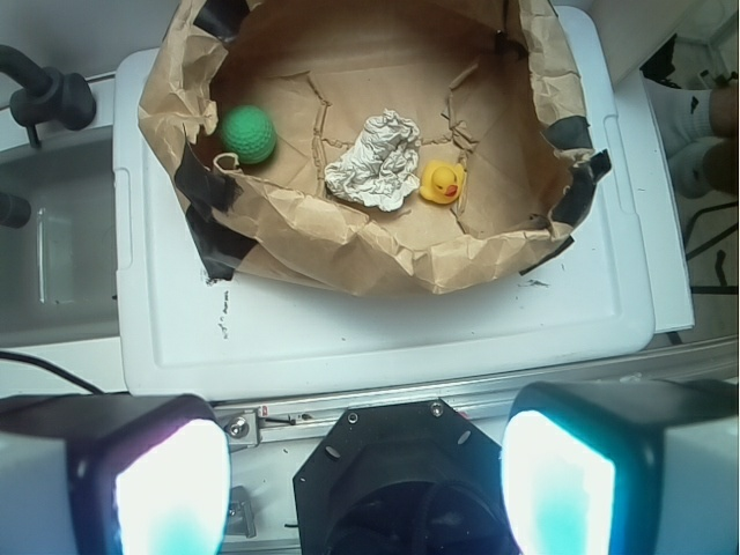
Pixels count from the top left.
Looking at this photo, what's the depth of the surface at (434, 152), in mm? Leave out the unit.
295

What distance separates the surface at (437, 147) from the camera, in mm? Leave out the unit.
295

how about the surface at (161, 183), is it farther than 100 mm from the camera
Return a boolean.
True

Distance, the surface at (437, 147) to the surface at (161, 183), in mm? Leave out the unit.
227

